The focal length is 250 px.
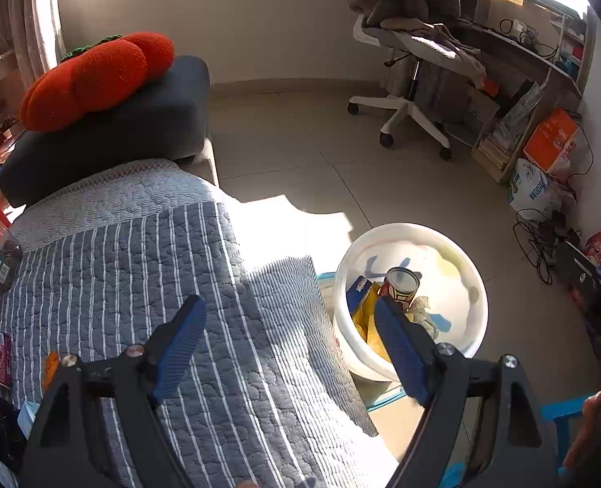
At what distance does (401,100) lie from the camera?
3.283 feet

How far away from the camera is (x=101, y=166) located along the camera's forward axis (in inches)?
13.57

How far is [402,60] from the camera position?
103.2 cm

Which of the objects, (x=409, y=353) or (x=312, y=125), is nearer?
(x=409, y=353)

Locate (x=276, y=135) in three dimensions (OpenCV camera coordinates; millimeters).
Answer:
(-95, -438, 950)

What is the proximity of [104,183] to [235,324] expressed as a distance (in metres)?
0.351

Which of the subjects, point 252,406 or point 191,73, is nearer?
point 252,406

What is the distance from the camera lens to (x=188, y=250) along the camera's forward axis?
28.2 cm

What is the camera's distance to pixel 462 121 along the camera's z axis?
133.1 cm

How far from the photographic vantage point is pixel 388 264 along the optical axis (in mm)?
339

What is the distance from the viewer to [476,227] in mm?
746

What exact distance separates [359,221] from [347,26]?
47.49 inches

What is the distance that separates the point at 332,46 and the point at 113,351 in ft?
5.208

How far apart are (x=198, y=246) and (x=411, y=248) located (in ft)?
0.886

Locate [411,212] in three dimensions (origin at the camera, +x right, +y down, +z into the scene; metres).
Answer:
(0.356, -0.097, 0.753)

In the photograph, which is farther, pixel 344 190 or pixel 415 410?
pixel 344 190

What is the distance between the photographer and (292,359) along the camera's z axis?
224 mm
